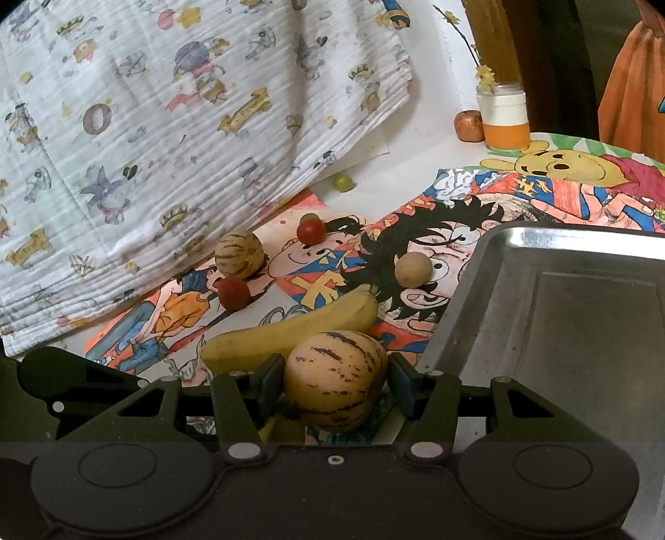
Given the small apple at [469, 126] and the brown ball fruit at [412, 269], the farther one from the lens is the small apple.
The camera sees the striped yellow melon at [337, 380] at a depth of 11 centimeters.
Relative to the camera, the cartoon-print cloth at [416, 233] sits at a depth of 29 centimeters.
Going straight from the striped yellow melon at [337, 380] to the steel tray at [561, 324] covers 14 centimeters.
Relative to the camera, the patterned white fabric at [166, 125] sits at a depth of 26 centimeters.
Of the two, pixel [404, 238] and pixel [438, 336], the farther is pixel [404, 238].
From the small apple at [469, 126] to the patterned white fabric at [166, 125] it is 46 centimeters.
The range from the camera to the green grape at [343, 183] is 42 centimeters.
